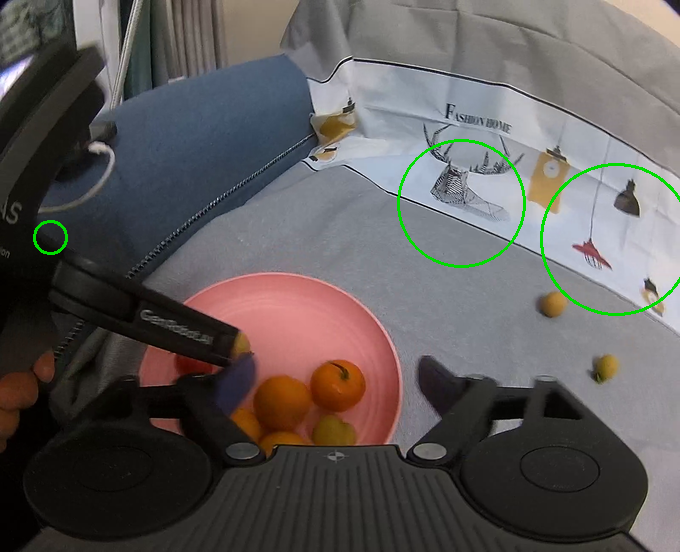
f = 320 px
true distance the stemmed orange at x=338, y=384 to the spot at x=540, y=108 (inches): 20.5
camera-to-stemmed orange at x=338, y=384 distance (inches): 8.3
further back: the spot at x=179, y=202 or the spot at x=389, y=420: spot at x=179, y=202
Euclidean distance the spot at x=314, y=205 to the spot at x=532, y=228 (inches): 12.4
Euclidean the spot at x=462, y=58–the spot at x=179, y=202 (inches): 19.1
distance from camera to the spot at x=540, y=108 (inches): 15.2
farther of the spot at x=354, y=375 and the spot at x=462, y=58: spot at x=462, y=58
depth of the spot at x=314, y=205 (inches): 15.3
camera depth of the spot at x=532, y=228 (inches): 15.7
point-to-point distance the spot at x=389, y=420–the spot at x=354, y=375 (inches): 1.6
